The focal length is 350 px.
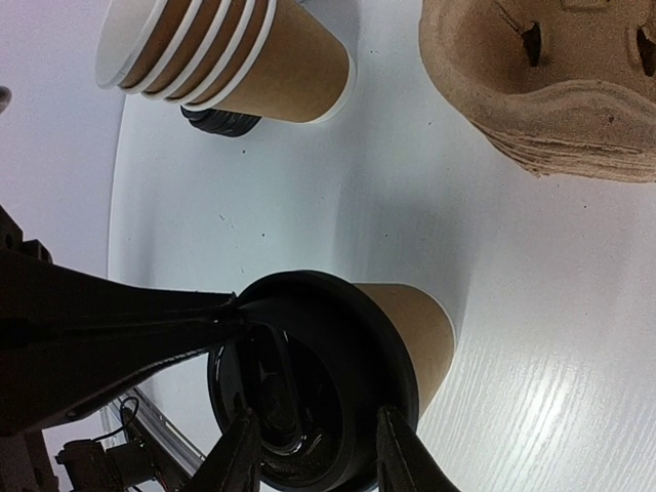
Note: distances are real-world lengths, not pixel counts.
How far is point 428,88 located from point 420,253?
0.095 m

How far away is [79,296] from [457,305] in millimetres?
170

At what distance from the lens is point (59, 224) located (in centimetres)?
43.7

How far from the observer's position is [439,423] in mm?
181

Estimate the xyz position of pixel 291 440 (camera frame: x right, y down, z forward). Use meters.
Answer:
(-0.010, 0.066, 0.107)

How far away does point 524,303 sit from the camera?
15.4 centimetres

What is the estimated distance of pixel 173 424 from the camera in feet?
1.274

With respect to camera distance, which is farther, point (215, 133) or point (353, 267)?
point (215, 133)

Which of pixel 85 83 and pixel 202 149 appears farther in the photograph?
pixel 85 83

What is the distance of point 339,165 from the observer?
0.733 feet

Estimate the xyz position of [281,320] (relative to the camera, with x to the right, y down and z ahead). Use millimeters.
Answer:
(-12, 23, 106)

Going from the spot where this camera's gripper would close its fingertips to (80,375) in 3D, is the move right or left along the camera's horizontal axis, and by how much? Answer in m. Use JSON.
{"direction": "left", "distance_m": 0.059}

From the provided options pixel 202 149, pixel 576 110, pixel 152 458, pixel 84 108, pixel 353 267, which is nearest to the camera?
pixel 576 110

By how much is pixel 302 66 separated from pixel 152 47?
8.4 centimetres

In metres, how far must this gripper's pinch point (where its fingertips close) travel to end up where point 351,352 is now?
0.024

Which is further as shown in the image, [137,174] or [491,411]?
[137,174]

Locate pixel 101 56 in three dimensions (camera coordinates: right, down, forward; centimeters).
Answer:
(-11.0, -9.6, 13.6)

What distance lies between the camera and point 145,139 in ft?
1.366

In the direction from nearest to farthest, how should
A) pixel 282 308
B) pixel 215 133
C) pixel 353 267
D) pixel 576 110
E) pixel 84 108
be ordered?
pixel 576 110 → pixel 282 308 → pixel 353 267 → pixel 215 133 → pixel 84 108

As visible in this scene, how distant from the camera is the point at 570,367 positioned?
13.8 cm

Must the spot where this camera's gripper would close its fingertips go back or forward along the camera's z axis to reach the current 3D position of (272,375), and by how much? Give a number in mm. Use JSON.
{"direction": "forward", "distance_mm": 20}

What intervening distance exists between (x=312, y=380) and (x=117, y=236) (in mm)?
489

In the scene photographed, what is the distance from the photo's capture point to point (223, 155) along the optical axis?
0.300 m

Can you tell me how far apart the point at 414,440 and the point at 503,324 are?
0.375 feet

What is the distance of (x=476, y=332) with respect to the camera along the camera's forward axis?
0.170m

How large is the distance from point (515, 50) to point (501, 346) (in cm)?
13.9

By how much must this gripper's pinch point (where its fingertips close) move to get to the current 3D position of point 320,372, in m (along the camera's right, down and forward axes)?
(0.001, -0.014, 0.009)
